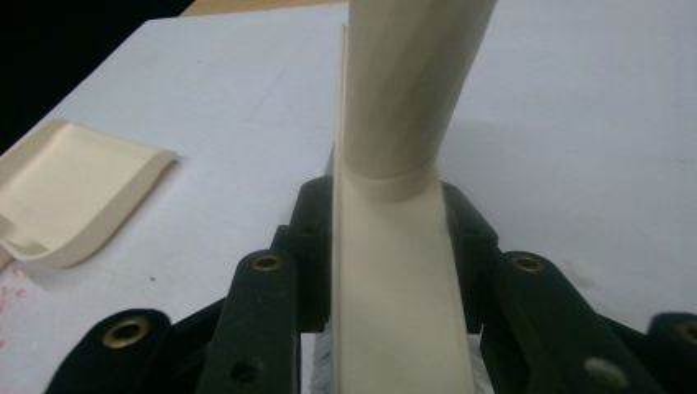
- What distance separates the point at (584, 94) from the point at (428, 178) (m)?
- 0.143 m
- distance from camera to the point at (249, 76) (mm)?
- 292 mm
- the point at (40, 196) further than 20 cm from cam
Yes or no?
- yes
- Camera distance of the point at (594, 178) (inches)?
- 6.1 in
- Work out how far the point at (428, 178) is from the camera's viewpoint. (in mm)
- 94 mm
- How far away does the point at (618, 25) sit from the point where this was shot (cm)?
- 20.4 cm
